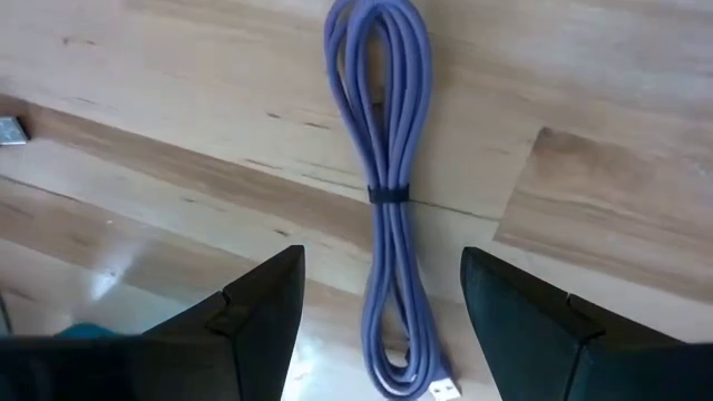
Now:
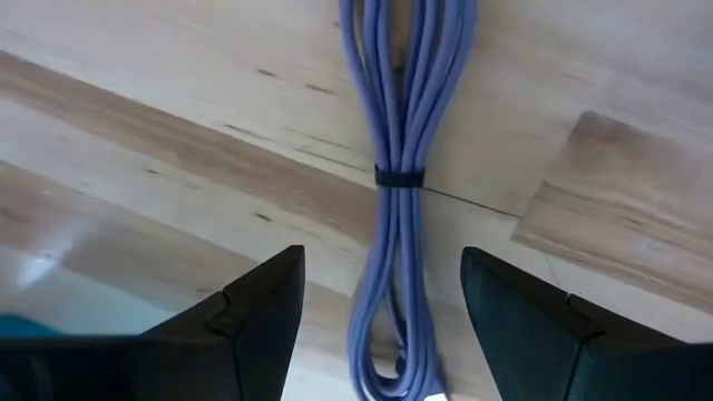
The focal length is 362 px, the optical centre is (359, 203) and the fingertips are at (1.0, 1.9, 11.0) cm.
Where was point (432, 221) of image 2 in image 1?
[422, 228]
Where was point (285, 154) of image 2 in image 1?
[296, 180]
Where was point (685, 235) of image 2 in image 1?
[645, 227]
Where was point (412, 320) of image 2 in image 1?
[412, 316]
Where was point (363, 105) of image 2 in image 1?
[351, 135]
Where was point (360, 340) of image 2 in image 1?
[370, 334]
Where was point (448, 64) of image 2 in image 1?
[417, 95]
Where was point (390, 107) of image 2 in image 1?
[374, 135]
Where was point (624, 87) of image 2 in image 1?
[575, 107]
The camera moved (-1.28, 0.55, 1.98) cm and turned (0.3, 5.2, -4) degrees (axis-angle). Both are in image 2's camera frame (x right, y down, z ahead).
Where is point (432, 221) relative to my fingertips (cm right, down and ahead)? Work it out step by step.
Same point in image 1: (422, 228)
Lens distortion: small
With the camera's turn undone = (422, 228) rotated by (-0.3, -5.2, 4) degrees = (387, 233)
Parallax in x = 387 − 432 = -45 px
Pixels from centre = 387 − 359 = 28 px
Depth = (focal length × move right − pixels from centre × move ahead) / parallax = (362 × (-1.28) − 28 × 1.98) / (-45) = (-463.36 − 55.44) / (-45) = -518.8 / (-45) = 11.5 cm
Right of the camera = (x − centre x) × depth / focal length = (432 − 359) × 11.5 / 362 = 2.3 cm
Down from the camera = (y − centre y) × depth / focal length = (221 − 203) × 11.5 / 362 = 0.6 cm
Offset = (right, down, depth) − fingertips = (2.3, 0.6, 11.5) − (1.0, 1.9, 11.0) = (1.3, -1.3, 0.5) cm
Between the fingers? maybe
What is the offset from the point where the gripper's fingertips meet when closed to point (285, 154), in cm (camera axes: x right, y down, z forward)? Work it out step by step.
Same point in image 1: (296, 180)
Lens distortion: small
With the camera's turn undone = (296, 180) rotated by (-0.3, -5.2, 4) degrees = (263, 176)
Parallax in x = 263 − 285 = -22 px
Pixels from centre = 263 − 359 = -96 px
Depth = (focal length × move right − pixels from centre × move ahead) / parallax = (362 × (-1.28) − (-96) × 1.98) / (-22) = (-463.36 − (-190.08)) / (-22) = -273.28 / (-22) = 12.4 cm
Right of the camera = (x − centre x) × depth / focal length = (285 − 359) × 12.4 / 362 = -2.5 cm
Down from the camera = (y − centre y) × depth / focal length = (154 − 203) × 12.4 / 362 = -1.7 cm
Offset = (right, down, depth) − fingertips = (-2.5, -1.7, 12.4) − (1.0, 1.9, 11.0) = (-3.5, -3.6, 1.4) cm
Between the fingers? no
